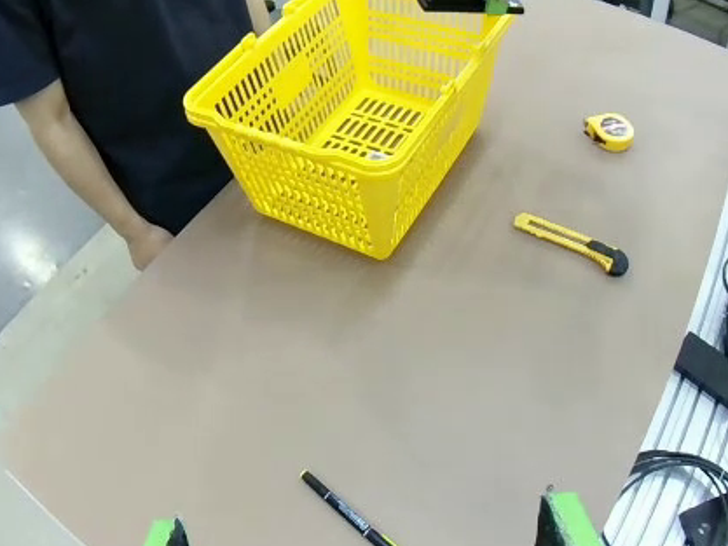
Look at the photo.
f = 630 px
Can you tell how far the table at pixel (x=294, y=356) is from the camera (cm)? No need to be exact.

66 centimeters.

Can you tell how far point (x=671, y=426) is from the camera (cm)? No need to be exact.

73 centimeters.

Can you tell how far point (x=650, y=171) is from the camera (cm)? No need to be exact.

80 centimeters.

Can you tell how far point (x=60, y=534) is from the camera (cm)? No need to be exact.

139 centimeters.

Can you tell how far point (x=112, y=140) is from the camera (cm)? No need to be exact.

86 centimeters.

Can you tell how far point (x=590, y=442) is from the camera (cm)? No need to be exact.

58 centimeters.

